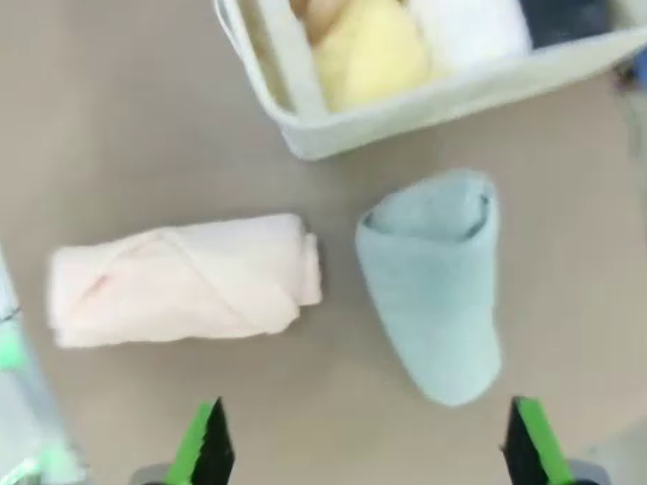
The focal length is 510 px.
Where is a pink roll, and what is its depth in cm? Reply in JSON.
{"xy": [230, 278], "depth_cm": 34.6}
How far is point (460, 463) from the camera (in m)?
0.462
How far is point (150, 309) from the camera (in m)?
0.347
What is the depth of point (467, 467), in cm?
46.4
